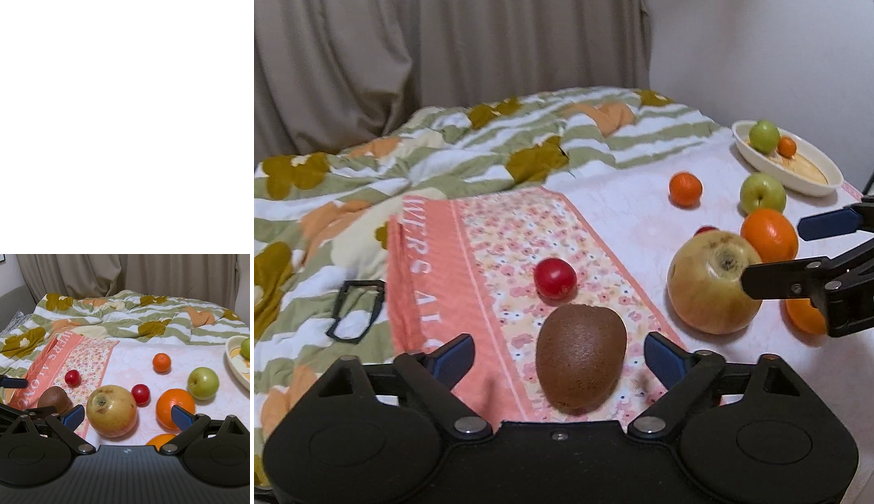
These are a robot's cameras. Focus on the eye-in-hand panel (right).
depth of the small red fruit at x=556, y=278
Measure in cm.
It's roughly 21.6 cm from the lens.
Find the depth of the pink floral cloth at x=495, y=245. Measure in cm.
Maybe 27.3 cm.
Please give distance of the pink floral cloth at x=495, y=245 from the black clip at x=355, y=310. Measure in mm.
It's about 398 mm.
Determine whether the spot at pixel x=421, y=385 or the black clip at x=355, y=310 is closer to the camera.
That's the spot at pixel x=421, y=385.
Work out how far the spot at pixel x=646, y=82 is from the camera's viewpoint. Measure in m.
1.357 m from the camera.
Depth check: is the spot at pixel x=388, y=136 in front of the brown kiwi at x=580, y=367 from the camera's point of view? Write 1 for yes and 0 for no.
0
